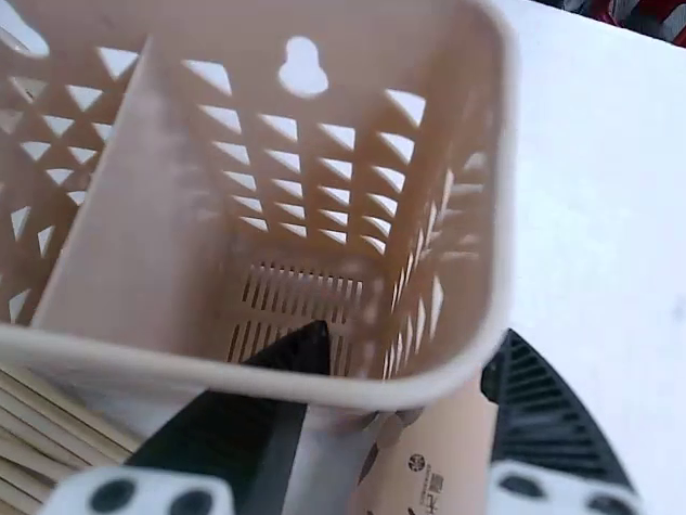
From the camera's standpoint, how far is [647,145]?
291 millimetres

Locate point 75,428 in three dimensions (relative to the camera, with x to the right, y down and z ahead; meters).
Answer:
(-0.116, 0.074, 0.215)

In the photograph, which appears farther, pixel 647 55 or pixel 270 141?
pixel 647 55

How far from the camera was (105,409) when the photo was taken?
0.719 feet

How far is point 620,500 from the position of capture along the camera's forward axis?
7.3cm

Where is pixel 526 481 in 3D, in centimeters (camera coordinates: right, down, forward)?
(2.8, 3.4, 7.6)

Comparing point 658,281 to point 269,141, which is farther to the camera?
point 658,281

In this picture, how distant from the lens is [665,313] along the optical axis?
0.839 feet

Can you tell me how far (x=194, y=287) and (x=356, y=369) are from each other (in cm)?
8.3

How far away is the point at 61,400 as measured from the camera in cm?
21.8

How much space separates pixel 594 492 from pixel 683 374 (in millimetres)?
215

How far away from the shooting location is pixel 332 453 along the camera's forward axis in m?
0.217

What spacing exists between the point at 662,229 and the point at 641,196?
0.021 m

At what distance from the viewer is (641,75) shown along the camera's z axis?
1.002 feet

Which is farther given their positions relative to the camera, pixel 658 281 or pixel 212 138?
pixel 658 281

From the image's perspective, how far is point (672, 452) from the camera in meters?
0.231

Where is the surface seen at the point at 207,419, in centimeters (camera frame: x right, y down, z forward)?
(-2.5, 3.0, 9.3)

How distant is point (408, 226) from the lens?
0.660 feet

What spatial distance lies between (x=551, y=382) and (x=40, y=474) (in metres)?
0.211

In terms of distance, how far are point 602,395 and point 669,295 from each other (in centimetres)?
6.9

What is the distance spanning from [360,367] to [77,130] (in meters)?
0.154
